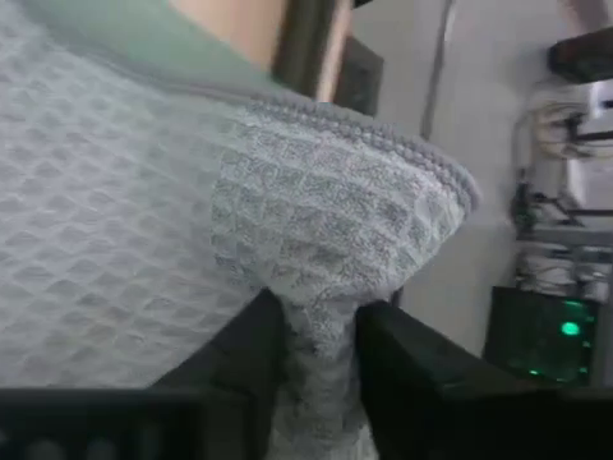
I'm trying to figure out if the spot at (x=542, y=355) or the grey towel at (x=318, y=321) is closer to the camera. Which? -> The grey towel at (x=318, y=321).
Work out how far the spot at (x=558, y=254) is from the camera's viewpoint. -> Approx. 2.63 meters.
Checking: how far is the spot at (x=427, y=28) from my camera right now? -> Approx. 1.91 meters.
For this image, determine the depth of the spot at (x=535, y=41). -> Approx. 2.68 meters.
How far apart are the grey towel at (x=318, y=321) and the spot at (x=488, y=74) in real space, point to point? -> Approx. 2.57 meters.
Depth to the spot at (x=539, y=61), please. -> Approx. 2.74 meters.
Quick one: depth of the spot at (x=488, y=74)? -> Approx. 2.31 meters.
